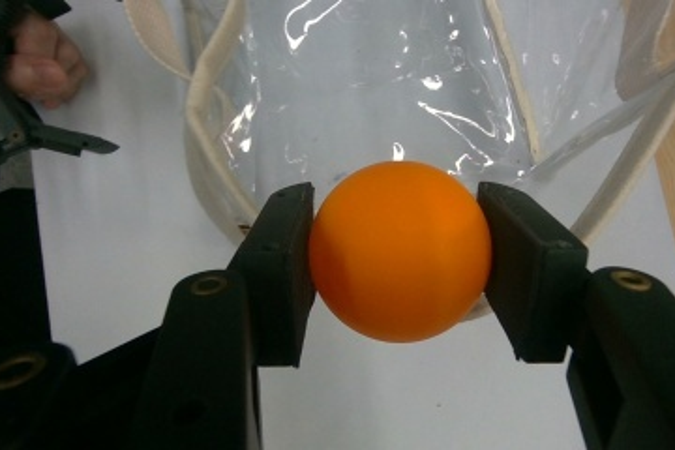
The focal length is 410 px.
Guess how far the orange ball is from the lens. Use m. Round it.
Depth: 0.09 metres.
What width must the gripper clear to close on the orange ball (m)? Round it.
Around 0.04 metres, I'd say.
